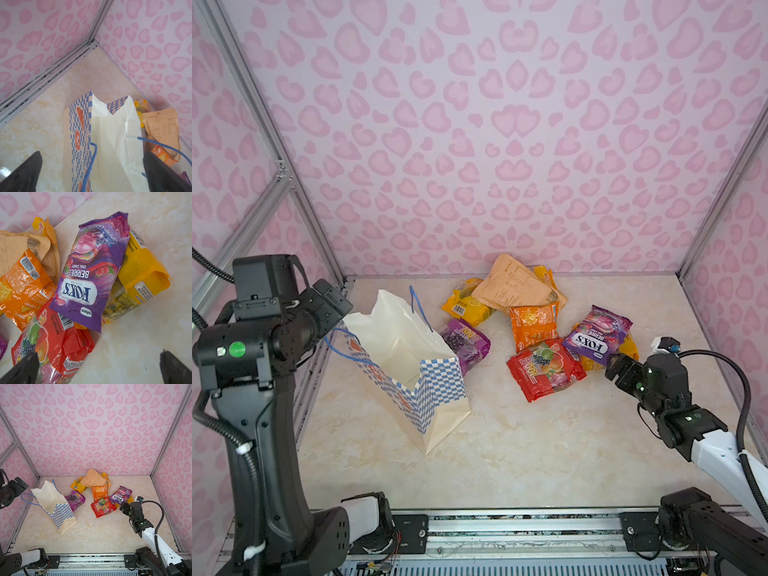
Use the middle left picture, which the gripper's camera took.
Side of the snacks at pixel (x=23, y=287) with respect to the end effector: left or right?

left

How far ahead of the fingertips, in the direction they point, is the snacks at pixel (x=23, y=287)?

7.2 inches

